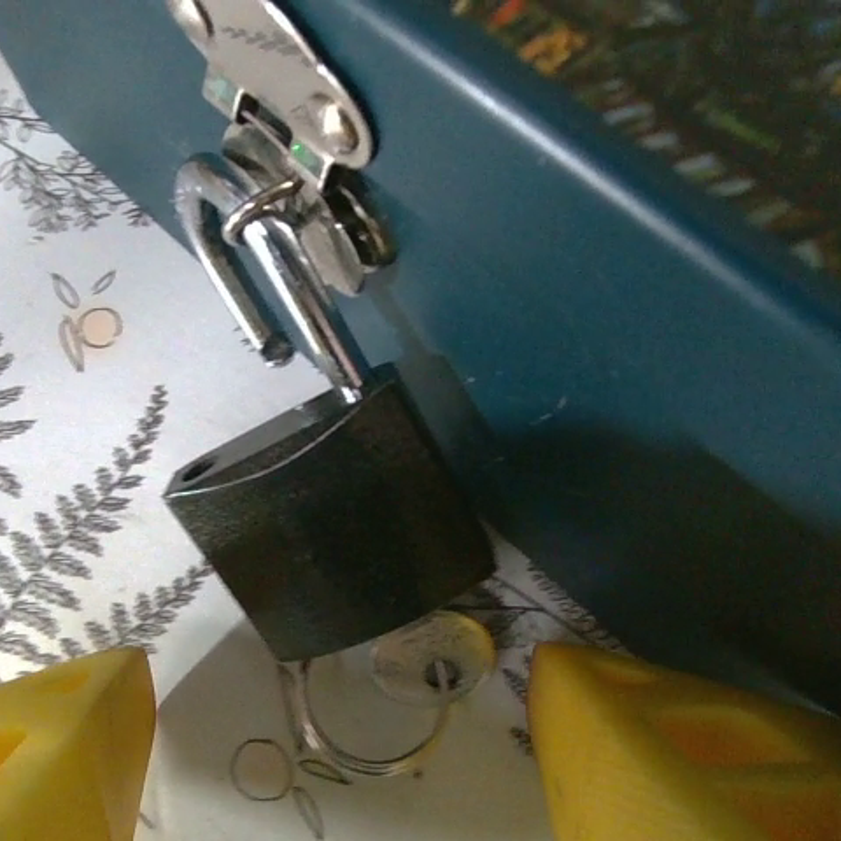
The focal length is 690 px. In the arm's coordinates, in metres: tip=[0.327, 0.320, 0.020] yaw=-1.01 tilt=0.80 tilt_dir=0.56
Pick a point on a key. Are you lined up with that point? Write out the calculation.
Key: at (438, 654)
Where the gripper would land if lowered straight down: (342, 680)
Offset right in the picture ≈ 0.014 m
Offset up in the picture ≈ 0.003 m
Picture right, in the arm's axes = (cos(yaw), sin(yaw)) = (cos(-1.01), sin(-1.01)) = (0.532, -0.847)
Picture up, in the arm's axes = (-sin(yaw), cos(yaw)) = (0.847, 0.532)
Move = offset right * picture right + offset up * picture up = 0.014 * (0.532, -0.847) + 0.003 * (0.847, 0.532) = (0.010, -0.010) m
New position = tip + move = (0.327, 0.320) + (0.010, -0.010) = (0.337, 0.310) m
Length of the move = sqrt(0.010^2 + (-0.010)^2) = 0.014 m
Lined up (within 0.02 m)? 0.014 < 0.02, so yes
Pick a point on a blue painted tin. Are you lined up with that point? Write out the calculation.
Blue painted tin: at (610, 228)
Where the gripper would land if lowered straight down: (342, 680)
Offset right in the picture ≈ 0.019 m
Offset up in the picture ≈ 0.030 m
Picture right, in the arm's axes = (cos(yaw), sin(yaw)) = (cos(-1.01), sin(-1.01)) = (0.532, -0.847)
Picture up, in the arm's axes = (-sin(yaw), cos(yaw)) = (0.847, 0.532)
Move = offset right * picture right + offset up * picture up = 0.019 * (0.532, -0.847) + 0.030 * (0.847, 0.532) = (0.036, 0.000) m
New position = tip + move = (0.327, 0.320) + (0.036, 0.000) = (0.363, 0.320) m
Length of the move = sqrt(0.036^2 + 0.000^2) = 0.036 m
Lined up (within 0.02 m)? 0.036 >= 0.02, so no
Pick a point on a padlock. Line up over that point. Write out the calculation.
Padlock: at (330, 526)
Where the gripper would land if lowered straight down: (342, 680)
Offset right in the picture ≈ -0.002 m
Offset up in the picture ≈ 0.016 m
Picture right, in the arm's axes = (cos(yaw), sin(yaw)) = (cos(-1.01), sin(-1.01)) = (0.532, -0.847)
Picture up, in the arm's axes = (-sin(yaw), cos(yaw)) = (0.847, 0.532)
Move = offset right * picture right + offset up * picture up = -0.002 * (0.532, -0.847) + 0.016 * (0.847, 0.532) = (0.012, 0.010) m
New position = tip + move = (0.327, 0.320) + (0.012, 0.010) = (0.339, 0.330) m
Length of the move = sqrt(0.012^2 + 0.010^2) = 0.016 m
Lined up already (within 0.02 m)? 0.016 < 0.02, so yes
